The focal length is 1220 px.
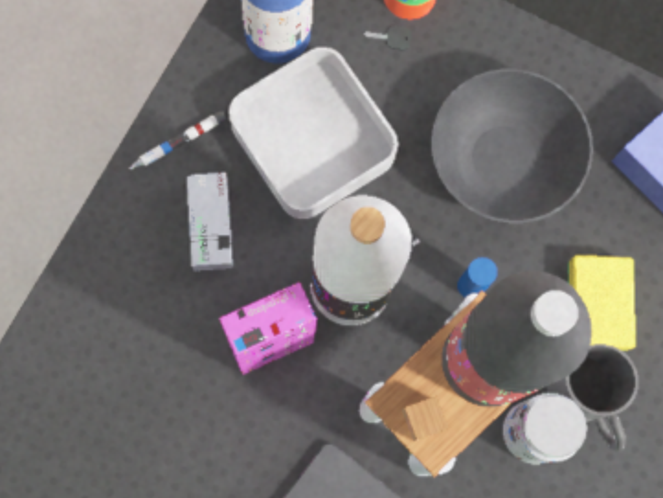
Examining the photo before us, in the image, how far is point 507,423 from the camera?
1296 millimetres

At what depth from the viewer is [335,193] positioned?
1330 millimetres

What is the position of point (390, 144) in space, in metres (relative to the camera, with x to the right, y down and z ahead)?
(0.066, -0.118, 1.376)

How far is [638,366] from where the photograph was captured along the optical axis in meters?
1.34

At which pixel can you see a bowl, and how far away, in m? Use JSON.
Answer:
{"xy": [511, 146], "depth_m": 1.386}

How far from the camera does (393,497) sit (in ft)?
4.25

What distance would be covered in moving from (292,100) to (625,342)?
1.477 feet

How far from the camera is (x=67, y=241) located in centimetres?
135.1

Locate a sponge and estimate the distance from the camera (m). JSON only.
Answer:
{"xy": [606, 296], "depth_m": 1.326}

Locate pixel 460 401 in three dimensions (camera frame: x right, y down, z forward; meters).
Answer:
(0.121, 0.144, 1.175)

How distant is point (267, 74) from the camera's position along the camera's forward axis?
1398 mm

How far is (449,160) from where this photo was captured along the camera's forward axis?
1.36m

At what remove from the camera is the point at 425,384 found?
1.18 m
